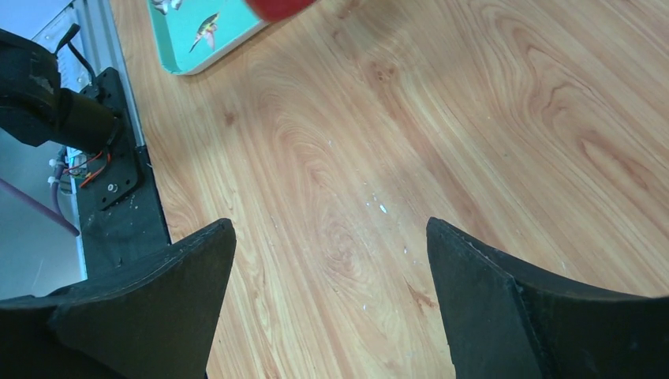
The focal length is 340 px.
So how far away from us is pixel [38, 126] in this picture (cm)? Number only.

33.8

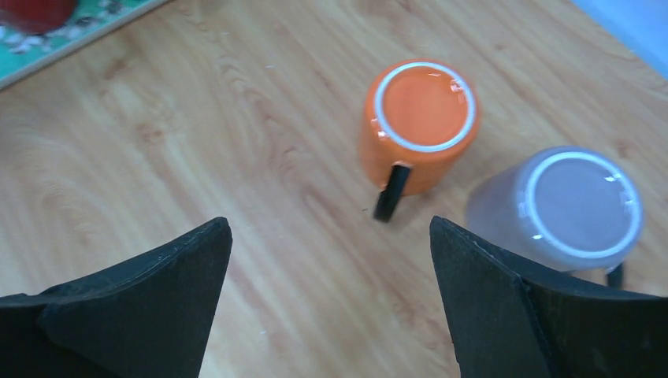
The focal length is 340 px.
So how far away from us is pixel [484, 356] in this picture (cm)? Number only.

9.6

